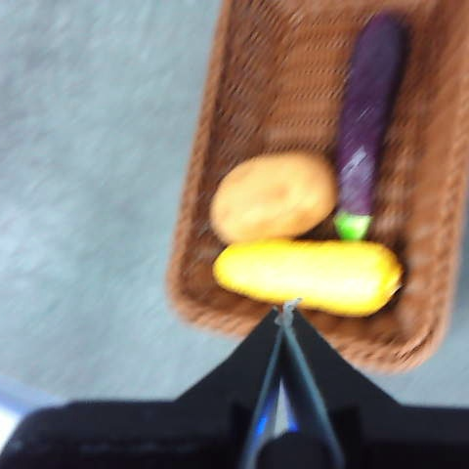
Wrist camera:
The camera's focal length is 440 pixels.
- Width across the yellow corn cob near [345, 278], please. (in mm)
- roughly 46 mm
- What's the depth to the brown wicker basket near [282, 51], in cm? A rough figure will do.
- Approximately 38 cm.
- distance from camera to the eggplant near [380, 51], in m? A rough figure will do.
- Approximately 0.31 m.
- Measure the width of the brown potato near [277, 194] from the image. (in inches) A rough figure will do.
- 2 in
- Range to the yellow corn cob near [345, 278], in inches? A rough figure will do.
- Its depth is about 11 in.
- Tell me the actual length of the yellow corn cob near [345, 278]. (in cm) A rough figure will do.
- Estimated 14 cm.
